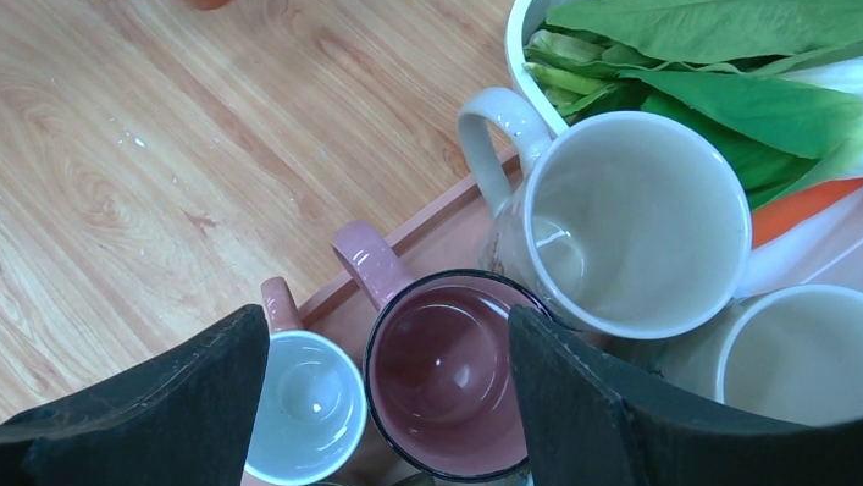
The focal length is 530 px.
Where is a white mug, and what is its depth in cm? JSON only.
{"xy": [620, 235], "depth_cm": 29.2}
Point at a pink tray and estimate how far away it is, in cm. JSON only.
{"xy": [436, 241], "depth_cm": 34.5}
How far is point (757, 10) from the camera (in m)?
0.309
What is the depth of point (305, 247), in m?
0.359
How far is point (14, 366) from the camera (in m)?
0.338
